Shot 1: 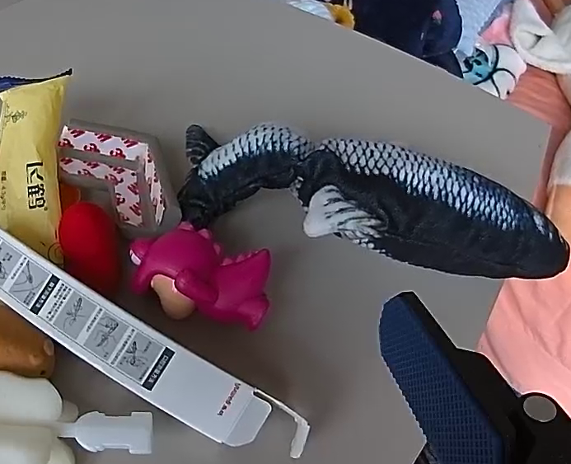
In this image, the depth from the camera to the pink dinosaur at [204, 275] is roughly 22.2cm.
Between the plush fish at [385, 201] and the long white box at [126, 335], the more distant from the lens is the plush fish.
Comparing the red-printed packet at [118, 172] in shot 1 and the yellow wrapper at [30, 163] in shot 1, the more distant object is the red-printed packet.
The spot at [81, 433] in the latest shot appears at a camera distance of 18.0cm.
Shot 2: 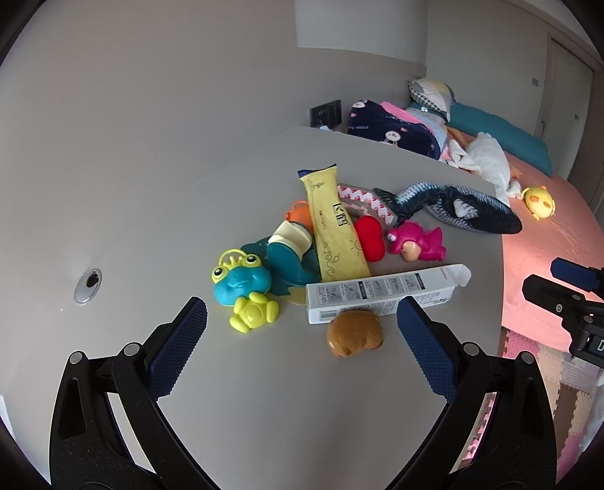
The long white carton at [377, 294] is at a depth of 18.5cm.
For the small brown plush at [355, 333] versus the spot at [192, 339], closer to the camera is the spot at [192, 339].
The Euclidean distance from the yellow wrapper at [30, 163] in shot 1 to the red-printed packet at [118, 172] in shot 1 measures 5.2cm.
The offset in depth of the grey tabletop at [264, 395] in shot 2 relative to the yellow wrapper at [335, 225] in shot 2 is -8.0cm.
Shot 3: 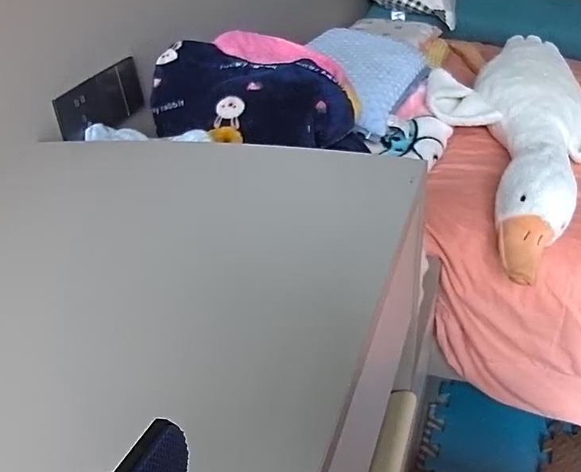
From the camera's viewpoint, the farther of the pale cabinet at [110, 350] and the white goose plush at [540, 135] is the white goose plush.
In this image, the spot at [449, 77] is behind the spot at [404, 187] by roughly 66.3cm.
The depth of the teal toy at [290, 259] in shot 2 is 21.0cm.
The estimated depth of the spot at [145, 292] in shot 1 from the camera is 24.8cm.
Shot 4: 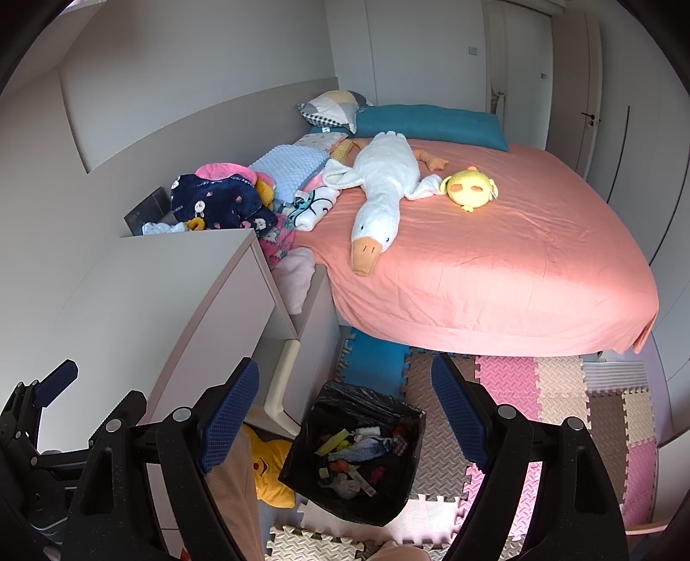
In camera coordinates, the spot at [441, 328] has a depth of 88.9cm.
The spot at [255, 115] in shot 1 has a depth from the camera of 34.7cm.
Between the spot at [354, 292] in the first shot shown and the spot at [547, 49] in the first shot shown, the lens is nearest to the spot at [354, 292] in the first shot shown.
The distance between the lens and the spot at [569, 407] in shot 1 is 91.1cm.
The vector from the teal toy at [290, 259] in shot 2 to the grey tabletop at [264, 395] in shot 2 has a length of 12.2cm.
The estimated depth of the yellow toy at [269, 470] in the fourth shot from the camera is 70.7cm.
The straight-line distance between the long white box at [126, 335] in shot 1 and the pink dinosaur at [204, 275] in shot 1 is 4.6cm.
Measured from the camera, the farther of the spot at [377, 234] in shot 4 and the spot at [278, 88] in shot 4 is the spot at [278, 88] in shot 4.
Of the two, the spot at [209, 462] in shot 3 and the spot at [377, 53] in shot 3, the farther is the spot at [377, 53] in shot 3.
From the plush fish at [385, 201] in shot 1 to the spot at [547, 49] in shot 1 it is 91.9cm.
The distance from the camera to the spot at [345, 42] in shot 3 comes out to 109.5cm.
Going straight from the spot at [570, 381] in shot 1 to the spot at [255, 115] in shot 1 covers 89.4cm.
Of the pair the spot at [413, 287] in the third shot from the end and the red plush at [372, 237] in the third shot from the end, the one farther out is the red plush at [372, 237] in the third shot from the end.
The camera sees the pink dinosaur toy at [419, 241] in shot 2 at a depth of 21.3cm.
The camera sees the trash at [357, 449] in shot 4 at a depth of 75.1cm.
